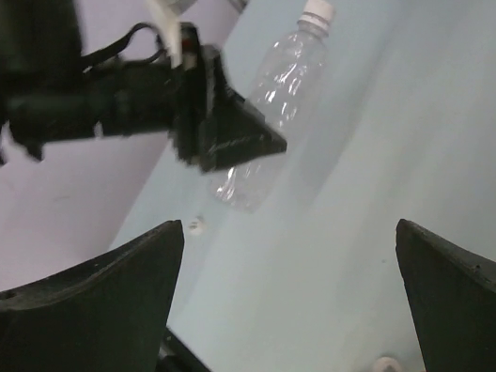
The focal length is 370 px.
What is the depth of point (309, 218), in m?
0.542
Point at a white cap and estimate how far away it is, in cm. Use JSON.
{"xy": [319, 12], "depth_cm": 35.6}
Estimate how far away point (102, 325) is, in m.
0.087
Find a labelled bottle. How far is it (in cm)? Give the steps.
Pixel: (286, 90)
Opposite edges: (235, 206), (326, 2)
Size in the image = √((326 − 235)² + (206 − 2)²) = 223 px
Real size ≈ 22.5 cm
Distance = focal length × real size / size in the image = 370 × 22.5 / 223 = 37.3 cm
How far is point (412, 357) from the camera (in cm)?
39.6
